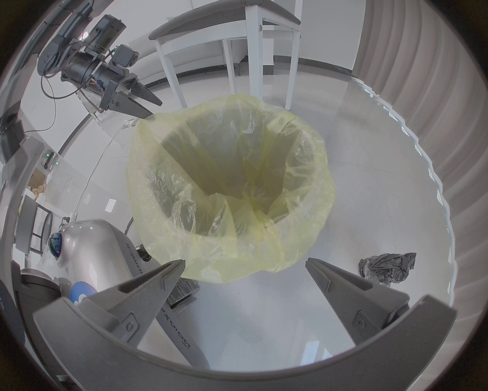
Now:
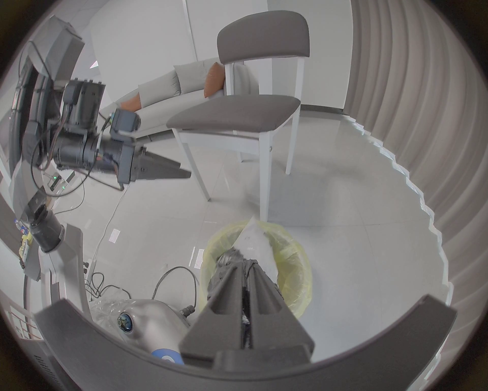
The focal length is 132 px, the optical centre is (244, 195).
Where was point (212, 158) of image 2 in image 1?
[204, 98]
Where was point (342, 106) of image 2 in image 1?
[351, 68]
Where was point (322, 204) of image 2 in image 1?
[327, 140]
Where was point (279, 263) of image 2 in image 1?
[273, 154]
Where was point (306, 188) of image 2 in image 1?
[309, 123]
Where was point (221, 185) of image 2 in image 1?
hidden
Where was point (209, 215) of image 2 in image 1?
hidden
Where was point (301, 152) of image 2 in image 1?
[304, 95]
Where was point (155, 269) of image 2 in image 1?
[128, 207]
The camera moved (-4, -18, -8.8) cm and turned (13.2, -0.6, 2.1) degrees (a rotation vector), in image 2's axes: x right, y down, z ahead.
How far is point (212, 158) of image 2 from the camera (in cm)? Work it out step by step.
In image 1: (204, 98)
Lens distortion: too large to triangulate
Estimated depth ~ 97.9 cm
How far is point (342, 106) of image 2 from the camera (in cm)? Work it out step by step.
In image 1: (351, 68)
Lens distortion: too large to triangulate
Estimated depth ~ 143.5 cm
